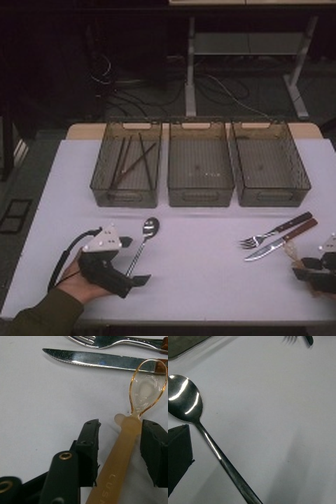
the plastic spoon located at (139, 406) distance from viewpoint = 12 cm
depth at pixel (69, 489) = 5 cm
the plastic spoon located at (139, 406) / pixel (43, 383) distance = 9 cm
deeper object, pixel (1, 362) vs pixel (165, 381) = pixel (1, 362)
